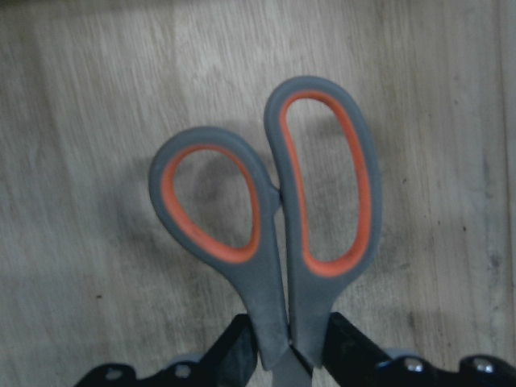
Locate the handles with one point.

(273, 274)

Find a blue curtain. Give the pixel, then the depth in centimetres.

I can't see the blue curtain here.

